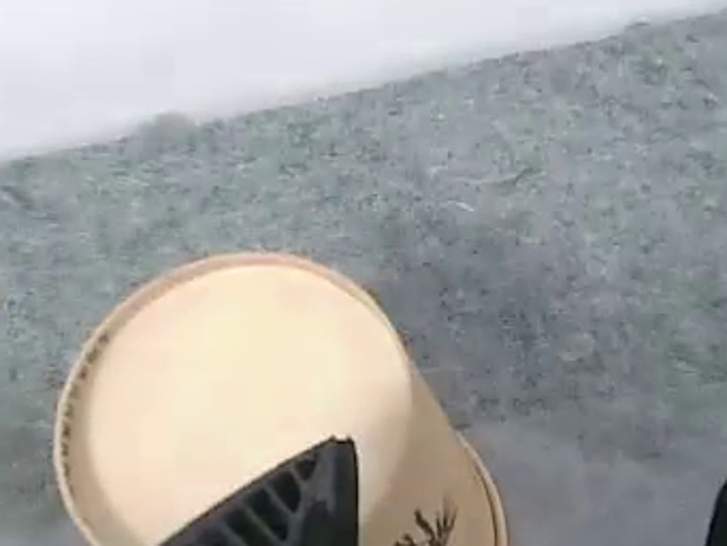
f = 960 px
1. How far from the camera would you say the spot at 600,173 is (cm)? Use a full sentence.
The spot at 600,173 sits 26.2 cm from the camera.
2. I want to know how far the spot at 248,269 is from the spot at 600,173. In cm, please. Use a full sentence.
The actual distance between the spot at 248,269 and the spot at 600,173 is close to 13.4 cm.
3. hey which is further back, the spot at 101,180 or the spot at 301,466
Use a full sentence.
Checking the spot at 101,180 against the spot at 301,466, the farther from the camera turns out to be the spot at 101,180.
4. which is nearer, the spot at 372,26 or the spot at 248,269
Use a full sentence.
Looking at the spot at 372,26 and the spot at 248,269, what sits nearer the lens is the spot at 248,269.
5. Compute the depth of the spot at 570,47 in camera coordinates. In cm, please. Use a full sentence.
The spot at 570,47 sits 28.1 cm from the camera.
